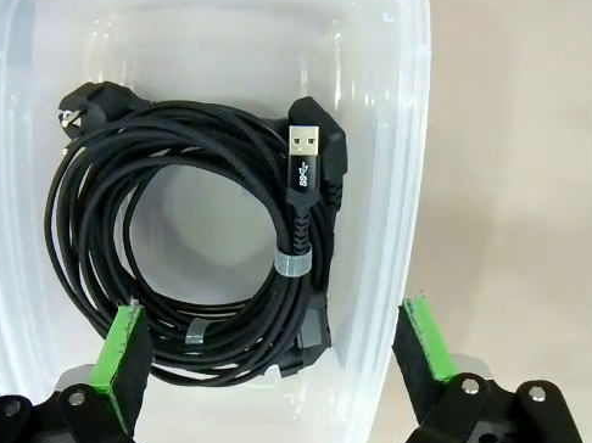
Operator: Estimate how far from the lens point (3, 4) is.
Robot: ~16.2 cm.
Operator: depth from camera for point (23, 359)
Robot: ~22.4 cm.
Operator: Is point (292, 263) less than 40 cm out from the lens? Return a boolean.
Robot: True
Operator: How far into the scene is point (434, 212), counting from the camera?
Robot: ~28.6 cm.
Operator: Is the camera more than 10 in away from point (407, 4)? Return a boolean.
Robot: False
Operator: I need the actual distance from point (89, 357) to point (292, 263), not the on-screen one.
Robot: ~18.9 cm.
